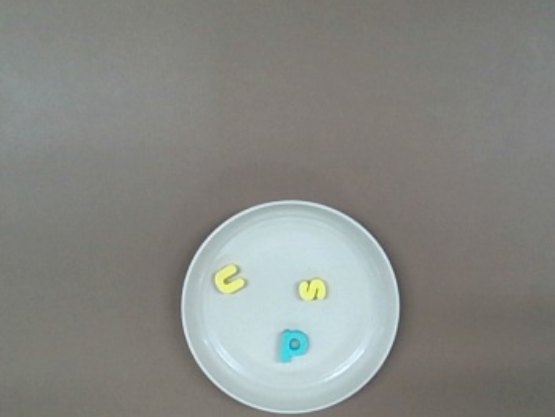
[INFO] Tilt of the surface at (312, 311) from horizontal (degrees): 1°
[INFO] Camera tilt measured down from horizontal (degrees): 86°
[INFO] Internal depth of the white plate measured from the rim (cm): 1.4 centimeters
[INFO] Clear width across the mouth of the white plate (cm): 18.6 centimeters
